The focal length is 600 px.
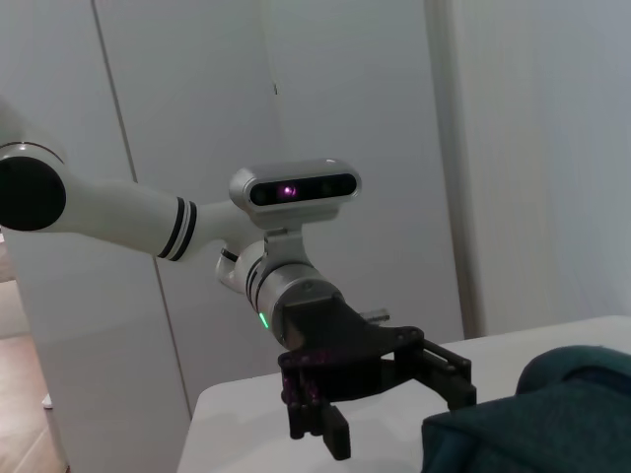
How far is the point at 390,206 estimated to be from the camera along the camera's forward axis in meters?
1.261

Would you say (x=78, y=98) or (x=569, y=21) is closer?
(x=569, y=21)

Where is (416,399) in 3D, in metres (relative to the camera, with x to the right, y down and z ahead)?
(0.105, 0.180, 0.668)

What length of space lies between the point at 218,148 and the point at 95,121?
25.3 cm

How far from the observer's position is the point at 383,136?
122.8 centimetres

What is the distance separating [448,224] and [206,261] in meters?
0.533

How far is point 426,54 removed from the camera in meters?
1.185

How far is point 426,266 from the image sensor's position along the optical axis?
4.218ft

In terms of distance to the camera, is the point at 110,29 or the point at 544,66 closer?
the point at 544,66

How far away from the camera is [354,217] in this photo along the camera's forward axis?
1272mm

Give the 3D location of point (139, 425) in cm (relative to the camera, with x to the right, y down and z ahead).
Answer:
(-43.2, 44.1, 142.0)

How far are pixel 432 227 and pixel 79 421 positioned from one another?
94.0 cm

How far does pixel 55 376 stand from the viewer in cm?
140.2

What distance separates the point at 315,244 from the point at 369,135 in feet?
0.855

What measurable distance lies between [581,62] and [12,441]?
1.979m

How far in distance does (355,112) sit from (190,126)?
13.47 inches

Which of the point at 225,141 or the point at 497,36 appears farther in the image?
the point at 225,141

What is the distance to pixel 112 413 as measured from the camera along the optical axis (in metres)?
1.415

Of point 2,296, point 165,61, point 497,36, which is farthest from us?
point 2,296

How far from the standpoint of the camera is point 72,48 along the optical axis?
1.199 metres

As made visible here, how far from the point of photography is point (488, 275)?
1.173 m

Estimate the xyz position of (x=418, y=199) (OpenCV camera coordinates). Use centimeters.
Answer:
(20.2, -8.2, 125.4)

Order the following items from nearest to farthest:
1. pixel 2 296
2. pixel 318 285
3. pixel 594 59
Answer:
1. pixel 318 285
2. pixel 594 59
3. pixel 2 296
